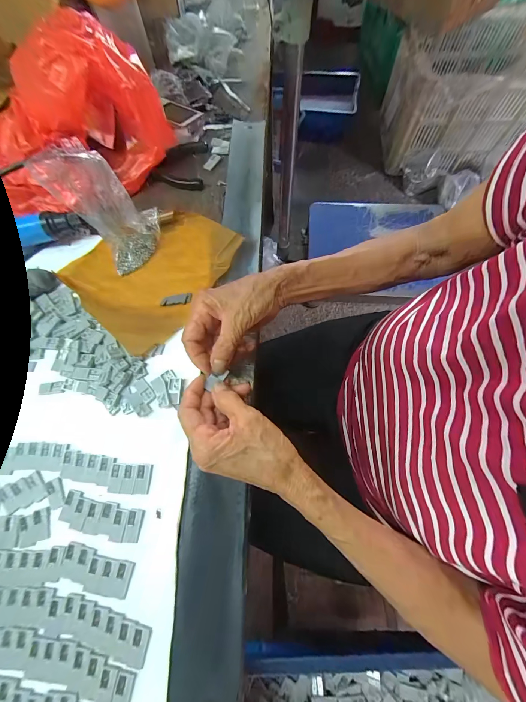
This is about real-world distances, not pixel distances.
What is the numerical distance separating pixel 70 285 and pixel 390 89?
1.671m

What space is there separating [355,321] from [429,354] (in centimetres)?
22.5

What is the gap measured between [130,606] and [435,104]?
5.103 feet

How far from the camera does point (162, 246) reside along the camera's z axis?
0.383m

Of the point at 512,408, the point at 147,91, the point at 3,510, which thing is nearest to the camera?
the point at 512,408

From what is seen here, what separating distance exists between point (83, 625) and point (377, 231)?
1234 millimetres

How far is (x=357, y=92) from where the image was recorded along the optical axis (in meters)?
1.336

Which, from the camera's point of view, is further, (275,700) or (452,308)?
(275,700)

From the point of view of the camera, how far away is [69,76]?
35.1 centimetres

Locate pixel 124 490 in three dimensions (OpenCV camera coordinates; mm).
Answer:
(-137, 138, 277)

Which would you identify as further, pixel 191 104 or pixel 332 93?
pixel 332 93

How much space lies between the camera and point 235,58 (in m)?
0.541

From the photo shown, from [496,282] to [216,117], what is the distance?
509 millimetres

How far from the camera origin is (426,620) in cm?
19.9

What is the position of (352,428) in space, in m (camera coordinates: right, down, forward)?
(0.105, 0.090, 0.327)

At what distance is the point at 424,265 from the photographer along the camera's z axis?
12.80 inches

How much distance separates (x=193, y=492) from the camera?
26.3 cm

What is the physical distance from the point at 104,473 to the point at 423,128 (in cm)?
150.1

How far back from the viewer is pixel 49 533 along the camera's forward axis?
0.267 metres

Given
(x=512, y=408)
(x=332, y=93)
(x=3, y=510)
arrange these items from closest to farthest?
(x=512, y=408) < (x=3, y=510) < (x=332, y=93)

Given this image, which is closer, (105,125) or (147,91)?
(147,91)

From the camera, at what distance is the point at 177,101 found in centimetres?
47.4

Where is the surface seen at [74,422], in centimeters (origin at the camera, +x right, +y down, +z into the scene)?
(-20.5, 7.8, 30.4)
